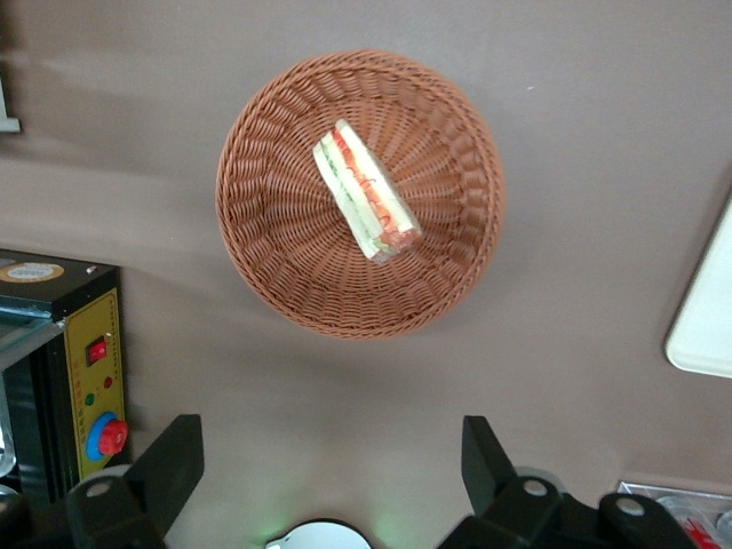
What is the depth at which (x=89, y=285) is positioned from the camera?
0.48 metres

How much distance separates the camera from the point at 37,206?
0.52 metres

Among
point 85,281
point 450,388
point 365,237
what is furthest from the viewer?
point 450,388

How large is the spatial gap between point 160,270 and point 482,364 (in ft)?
1.37

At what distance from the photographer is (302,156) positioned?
1.554ft

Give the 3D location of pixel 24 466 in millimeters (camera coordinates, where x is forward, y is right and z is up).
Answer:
(486, -379, -204)

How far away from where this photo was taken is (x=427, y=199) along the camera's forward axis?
0.48 metres

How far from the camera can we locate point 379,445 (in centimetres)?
61.2

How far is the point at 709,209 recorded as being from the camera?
0.49 m

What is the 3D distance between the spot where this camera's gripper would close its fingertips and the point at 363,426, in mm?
464

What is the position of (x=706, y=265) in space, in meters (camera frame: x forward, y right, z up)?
(0.505, 0.386, 0.017)

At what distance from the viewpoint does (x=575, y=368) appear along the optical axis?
22.08 inches

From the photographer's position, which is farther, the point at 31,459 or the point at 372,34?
the point at 31,459

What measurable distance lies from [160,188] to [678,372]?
2.196ft

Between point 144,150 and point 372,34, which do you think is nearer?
point 372,34

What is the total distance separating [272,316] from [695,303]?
0.51 meters

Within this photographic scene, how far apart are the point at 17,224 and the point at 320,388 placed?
41.8 cm

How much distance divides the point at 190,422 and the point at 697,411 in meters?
0.66

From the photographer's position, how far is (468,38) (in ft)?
1.45

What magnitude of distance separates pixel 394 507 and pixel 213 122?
57.0cm

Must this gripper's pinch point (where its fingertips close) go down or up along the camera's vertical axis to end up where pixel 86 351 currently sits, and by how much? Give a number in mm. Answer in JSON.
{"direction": "down", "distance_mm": 26}

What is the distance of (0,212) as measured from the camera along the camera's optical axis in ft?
1.72

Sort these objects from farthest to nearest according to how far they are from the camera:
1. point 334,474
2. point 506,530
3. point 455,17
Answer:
point 334,474 > point 455,17 > point 506,530

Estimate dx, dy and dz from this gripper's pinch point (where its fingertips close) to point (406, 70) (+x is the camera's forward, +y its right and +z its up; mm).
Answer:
(244, 47, 246)

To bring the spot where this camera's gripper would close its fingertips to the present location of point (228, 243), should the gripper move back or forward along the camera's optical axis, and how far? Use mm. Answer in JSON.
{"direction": "forward", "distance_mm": 307}

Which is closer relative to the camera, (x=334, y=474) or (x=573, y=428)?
(x=573, y=428)

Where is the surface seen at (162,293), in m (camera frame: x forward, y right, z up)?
(0.550, -0.256, -0.016)
